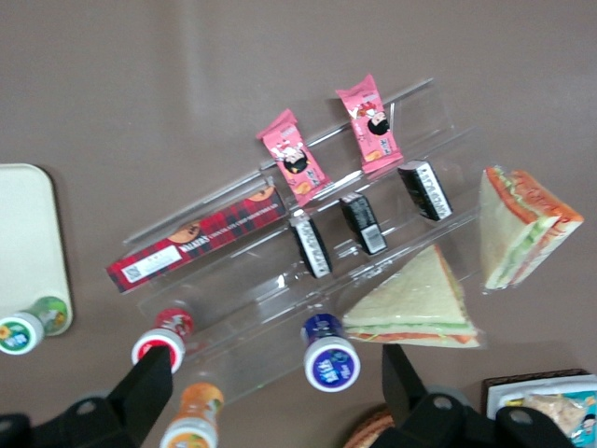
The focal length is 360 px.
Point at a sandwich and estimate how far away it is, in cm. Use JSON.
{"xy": [415, 308], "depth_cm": 37.7}
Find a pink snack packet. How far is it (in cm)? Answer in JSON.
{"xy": [361, 100], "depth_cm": 48.5}
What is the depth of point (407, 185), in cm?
47.5
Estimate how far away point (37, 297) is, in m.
0.558
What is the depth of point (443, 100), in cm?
55.9
